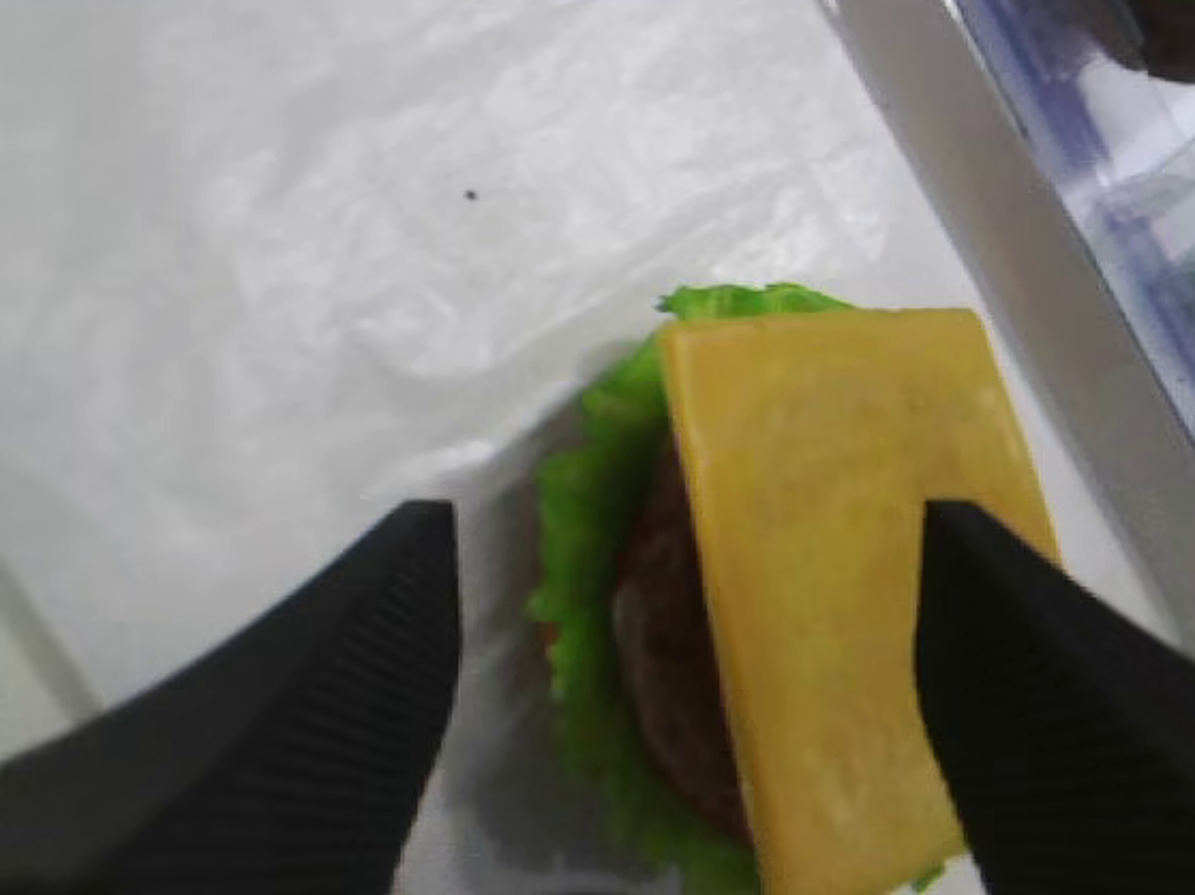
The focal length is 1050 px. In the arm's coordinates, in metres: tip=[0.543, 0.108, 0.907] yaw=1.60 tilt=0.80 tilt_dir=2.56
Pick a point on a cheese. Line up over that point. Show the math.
Cheese: pixel (821, 422)
Spot straight below the gripper: (465, 586)
Offset right in the image ≈ 0.044 m
Offset up in the image ≈ 0.026 m
Image right, in the arm's axes = (cos(yaw), sin(yaw)) = (cos(1.60), sin(1.60)) = (-0.029, 1.000)
Image up, in the arm's axes = (-sin(yaw), cos(yaw)) = (-1.000, -0.029)
Move = offset right · image right + offset up · image up = 0.044 · (-0.029, 1.000) + 0.026 · (-1.000, -0.029) = (-0.027, 0.043) m
New position = tip + move = (0.543, 0.108) + (-0.027, 0.043) = (0.516, 0.151) m
Length of the move = √((-0.027)² + 0.043²) = 0.051 m
Lined up before the move (within 0.02 m)? 0.051 ≥ 0.02, so no
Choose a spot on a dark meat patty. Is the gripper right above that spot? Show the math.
Dark meat patty: pixel (658, 604)
Spot straight below the gripper: (465, 586)
Offset right in the image ≈ 0.017 m
Offset up in the image ≈ -0.003 m
Image right, in the arm's axes = (cos(yaw), sin(yaw)) = (cos(1.60), sin(1.60)) = (-0.029, 1.000)
Image up, in the arm's axes = (-sin(yaw), cos(yaw)) = (-1.000, -0.029)
Move = offset right · image right + offset up · image up = 0.017 · (-0.029, 1.000) + (-0.003) · (-1.000, -0.029) = (0.003, 0.017) m
New position = tip + move = (0.543, 0.108) + (0.003, 0.017) = (0.546, 0.125) m
Length of the move = √(0.003² + 0.017²) = 0.017 m
Lined up (within 0.02 m)? 0.017 < 0.02, so yes
